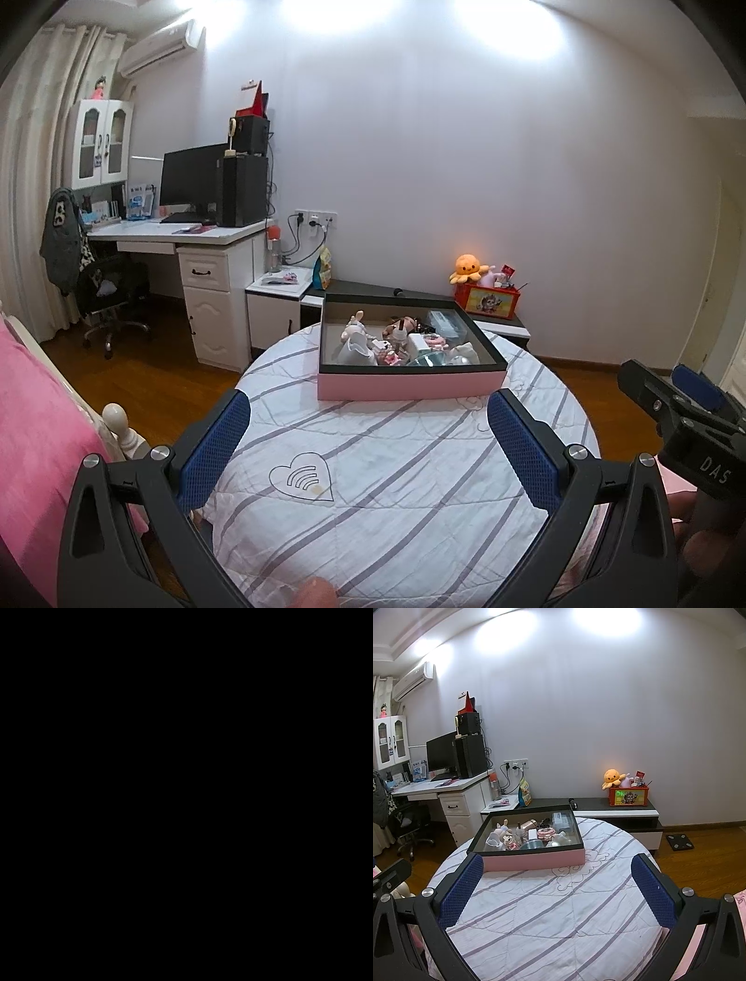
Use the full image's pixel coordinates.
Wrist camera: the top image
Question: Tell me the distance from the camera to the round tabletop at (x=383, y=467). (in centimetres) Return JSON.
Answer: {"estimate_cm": 28.2}

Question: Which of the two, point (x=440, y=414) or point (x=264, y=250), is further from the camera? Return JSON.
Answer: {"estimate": "point (x=264, y=250)"}

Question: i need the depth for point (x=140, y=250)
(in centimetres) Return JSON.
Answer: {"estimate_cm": 116.8}

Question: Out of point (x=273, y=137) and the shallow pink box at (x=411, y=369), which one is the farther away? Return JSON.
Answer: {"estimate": "point (x=273, y=137)"}

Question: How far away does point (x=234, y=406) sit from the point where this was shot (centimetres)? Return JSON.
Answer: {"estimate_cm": 9.2}

